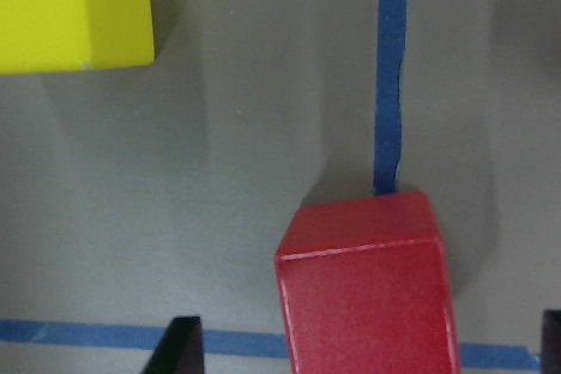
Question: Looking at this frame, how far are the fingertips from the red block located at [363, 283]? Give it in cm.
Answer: about 1.2 cm

